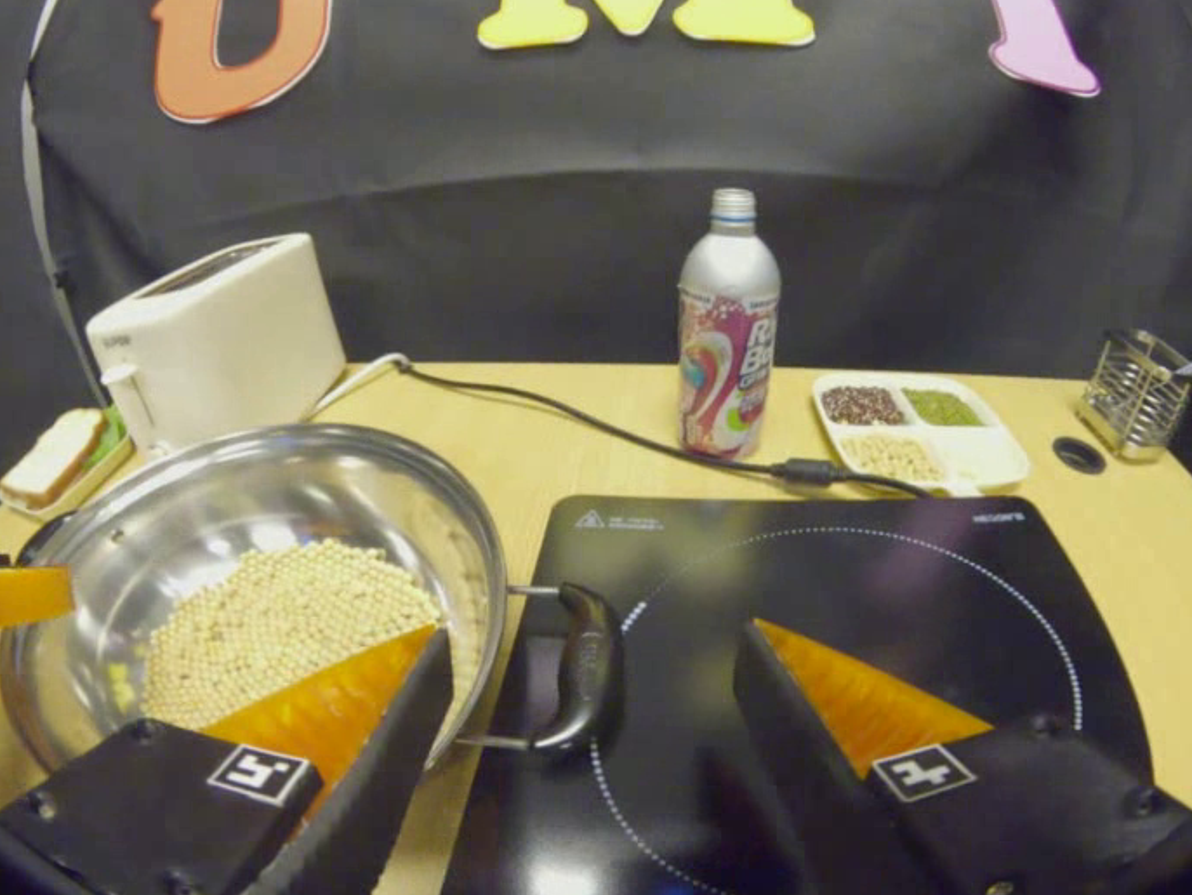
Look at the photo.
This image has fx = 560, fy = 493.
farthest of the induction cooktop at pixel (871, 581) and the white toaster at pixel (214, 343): the white toaster
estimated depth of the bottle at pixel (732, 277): 33 cm
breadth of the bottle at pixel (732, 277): 6 cm
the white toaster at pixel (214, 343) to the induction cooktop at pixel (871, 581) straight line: 44 cm
